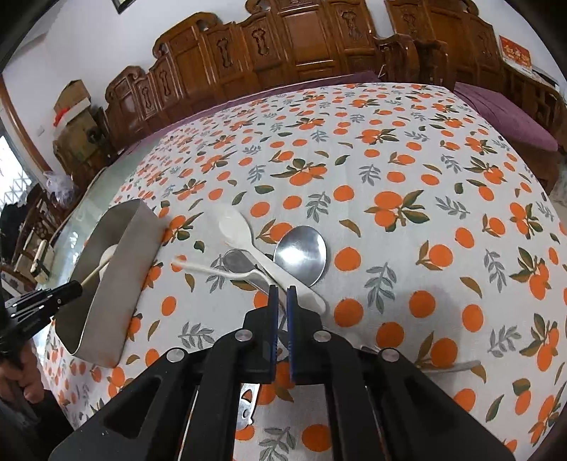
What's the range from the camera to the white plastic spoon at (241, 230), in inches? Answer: Approx. 8 in
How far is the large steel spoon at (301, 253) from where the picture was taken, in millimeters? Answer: Approx. 170 mm
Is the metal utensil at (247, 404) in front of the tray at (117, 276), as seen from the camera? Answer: Yes
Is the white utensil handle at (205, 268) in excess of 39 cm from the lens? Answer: No
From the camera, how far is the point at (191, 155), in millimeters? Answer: Approx. 387 mm
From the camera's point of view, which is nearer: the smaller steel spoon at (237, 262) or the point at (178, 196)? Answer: The smaller steel spoon at (237, 262)
